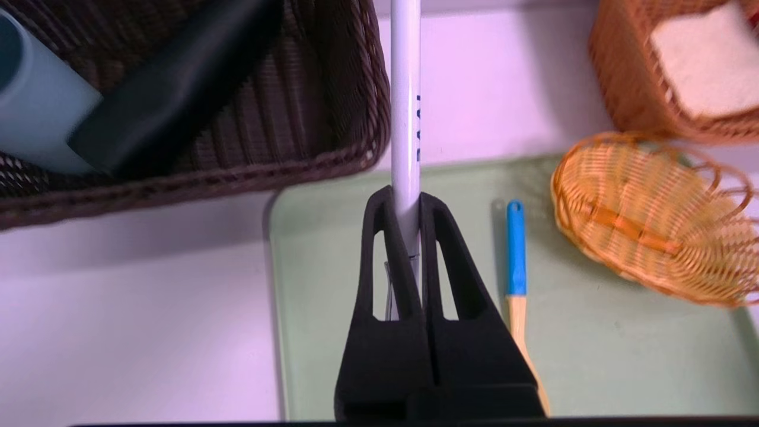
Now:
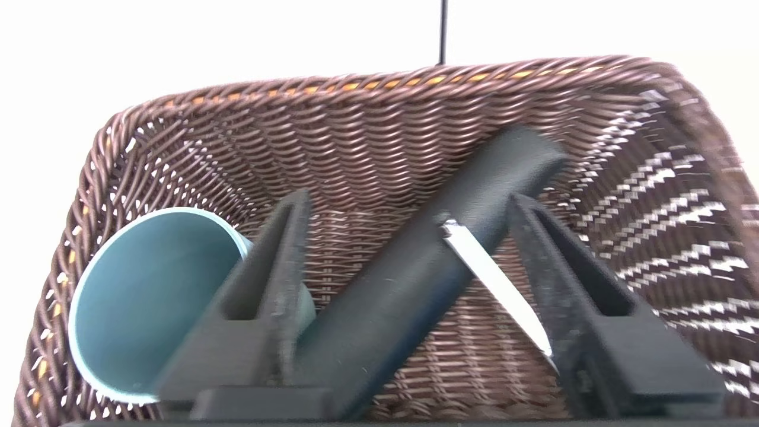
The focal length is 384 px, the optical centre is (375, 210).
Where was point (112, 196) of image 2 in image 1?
out of view
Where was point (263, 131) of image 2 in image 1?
out of view
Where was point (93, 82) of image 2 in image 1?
out of view
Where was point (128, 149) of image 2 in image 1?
out of view
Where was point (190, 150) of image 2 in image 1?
out of view
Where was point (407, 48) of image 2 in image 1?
out of view
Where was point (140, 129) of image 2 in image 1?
out of view
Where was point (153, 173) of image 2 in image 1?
out of view
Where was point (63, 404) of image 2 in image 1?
out of view
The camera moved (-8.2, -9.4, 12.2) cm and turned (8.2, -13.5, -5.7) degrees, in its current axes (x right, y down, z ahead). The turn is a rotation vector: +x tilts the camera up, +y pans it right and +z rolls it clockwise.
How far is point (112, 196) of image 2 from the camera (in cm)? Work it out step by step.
Match in image 1: out of view, so can't triangulate
Depth by eye ≈ 19.4 cm
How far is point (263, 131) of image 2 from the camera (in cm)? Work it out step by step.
Match in image 1: out of view, so can't triangulate
Depth by eye ≈ 21.4 cm
